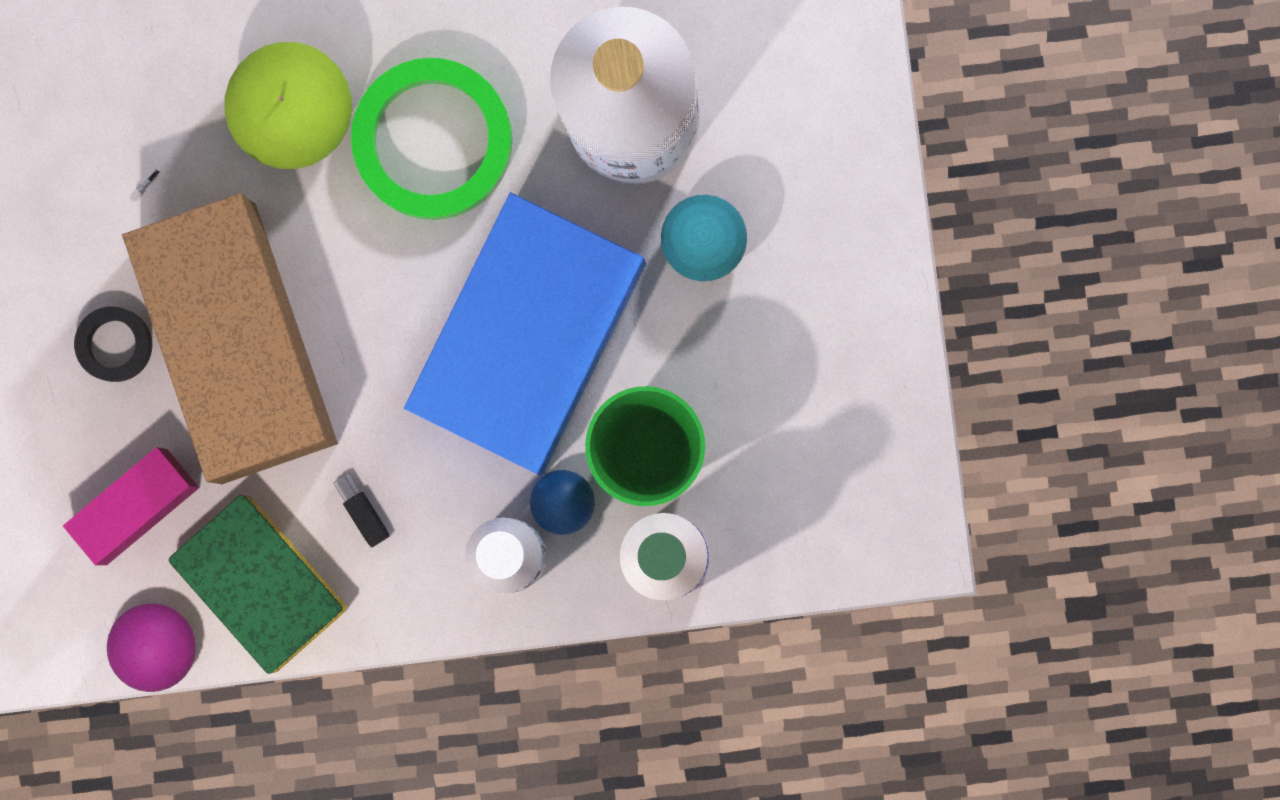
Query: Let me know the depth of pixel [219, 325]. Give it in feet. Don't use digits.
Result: nine feet
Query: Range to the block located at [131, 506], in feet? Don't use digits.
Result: nine feet
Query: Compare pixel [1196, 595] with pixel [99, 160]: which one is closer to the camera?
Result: pixel [99, 160]
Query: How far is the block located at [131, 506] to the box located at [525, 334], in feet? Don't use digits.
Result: one foot
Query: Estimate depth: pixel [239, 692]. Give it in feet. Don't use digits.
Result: eleven feet
